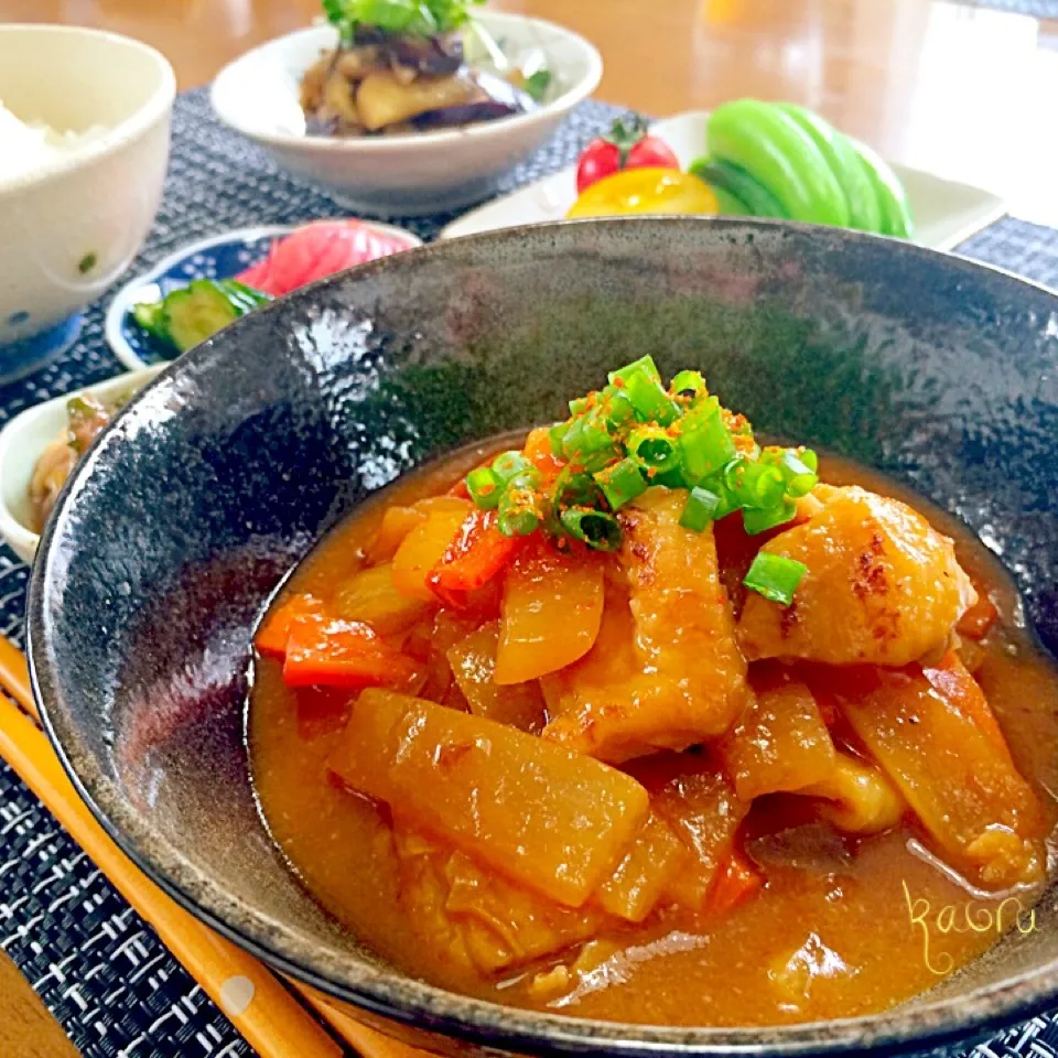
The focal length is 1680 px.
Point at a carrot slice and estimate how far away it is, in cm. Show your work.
Location: (342, 656)
Endpoints: (287, 646), (414, 668)
Apparent size = sqrt((414 - 287)**2 + (668 - 646)**2) = 129 px
True size ~ 2.4 cm
Depth = focal length * true size / apparent size = 1680 * 2.4 / 129 = 31.3 cm
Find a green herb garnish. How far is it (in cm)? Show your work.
Location: (645, 459)
Endpoints: (473, 472), (817, 468)
Apparent size = sqrt((817 - 473)**2 + (472 - 468)**2) = 344 px
True size ~ 6.1 cm
Depth = focal length * true size / apparent size = 1680 * 6.1 / 344 = 29.8 cm
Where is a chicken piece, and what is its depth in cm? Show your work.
Location: (662, 647)
Endpoints: (640, 755), (684, 493)
Apparent size = sqrt((684 - 640)**2 + (755 - 493)**2) = 266 px
True size ~ 4.4 cm
Depth = focal length * true size / apparent size = 1680 * 4.4 / 266 = 27.8 cm
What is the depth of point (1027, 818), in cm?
28.8
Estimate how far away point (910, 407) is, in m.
0.346
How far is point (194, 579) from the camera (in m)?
0.315
